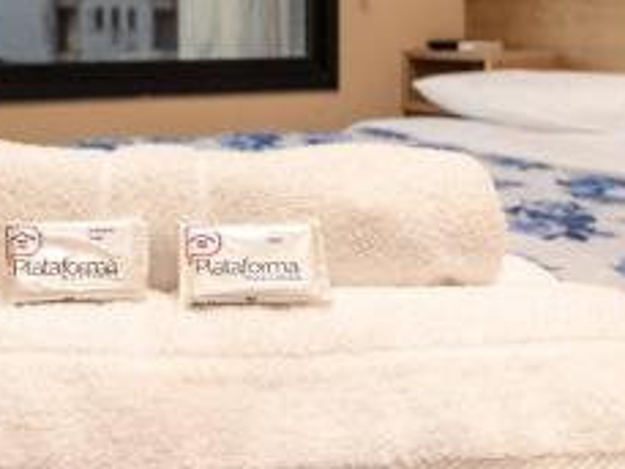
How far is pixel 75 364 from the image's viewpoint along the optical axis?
1.58 ft

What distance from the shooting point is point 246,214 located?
0.61 meters

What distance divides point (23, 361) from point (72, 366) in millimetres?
23

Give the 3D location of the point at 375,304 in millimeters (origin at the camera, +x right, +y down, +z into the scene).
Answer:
(31, 35, 553)

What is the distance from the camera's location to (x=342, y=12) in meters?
2.84

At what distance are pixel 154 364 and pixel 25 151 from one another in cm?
19

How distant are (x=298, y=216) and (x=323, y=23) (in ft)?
7.57

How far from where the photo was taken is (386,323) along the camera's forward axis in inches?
20.9

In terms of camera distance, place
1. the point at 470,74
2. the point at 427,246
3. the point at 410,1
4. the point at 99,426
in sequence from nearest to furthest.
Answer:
the point at 99,426
the point at 427,246
the point at 470,74
the point at 410,1

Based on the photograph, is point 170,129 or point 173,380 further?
point 170,129

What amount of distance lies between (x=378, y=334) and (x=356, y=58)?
95.6 inches

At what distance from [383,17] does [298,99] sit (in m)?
0.33

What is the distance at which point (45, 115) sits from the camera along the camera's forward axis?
2.43 metres

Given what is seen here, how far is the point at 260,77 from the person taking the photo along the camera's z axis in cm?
276

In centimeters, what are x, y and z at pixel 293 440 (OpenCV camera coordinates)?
(-1, 9, 47)

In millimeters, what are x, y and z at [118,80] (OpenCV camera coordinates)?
(-474, -377, 2544)

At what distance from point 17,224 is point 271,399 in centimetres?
18

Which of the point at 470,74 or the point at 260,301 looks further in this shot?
the point at 470,74

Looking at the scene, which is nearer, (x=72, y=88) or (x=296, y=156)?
(x=296, y=156)

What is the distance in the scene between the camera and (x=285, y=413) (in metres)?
0.48

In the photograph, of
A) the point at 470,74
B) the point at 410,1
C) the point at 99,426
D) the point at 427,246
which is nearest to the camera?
the point at 99,426

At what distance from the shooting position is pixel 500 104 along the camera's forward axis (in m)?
2.27

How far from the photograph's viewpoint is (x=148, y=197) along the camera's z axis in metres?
0.59
